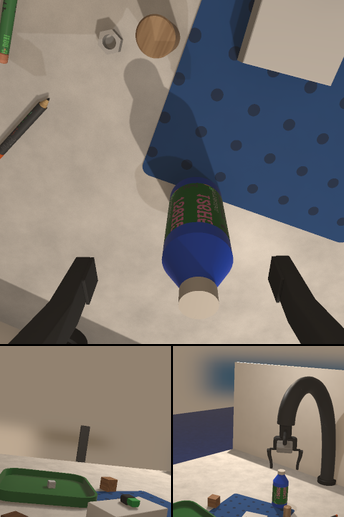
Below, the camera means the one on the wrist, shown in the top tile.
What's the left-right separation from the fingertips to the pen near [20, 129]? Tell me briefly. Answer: 0.170 metres left, roughly.
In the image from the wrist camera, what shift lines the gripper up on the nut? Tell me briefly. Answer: 0.073 metres left and 0.101 metres up, roughly.
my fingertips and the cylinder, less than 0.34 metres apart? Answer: Yes.
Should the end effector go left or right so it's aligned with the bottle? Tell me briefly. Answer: The bottle? right.
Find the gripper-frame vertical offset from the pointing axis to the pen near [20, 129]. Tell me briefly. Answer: Just 0.019 metres up.
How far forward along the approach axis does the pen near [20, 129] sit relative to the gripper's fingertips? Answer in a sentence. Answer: That'd be 0.182 metres.
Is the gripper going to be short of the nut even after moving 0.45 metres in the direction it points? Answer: No.
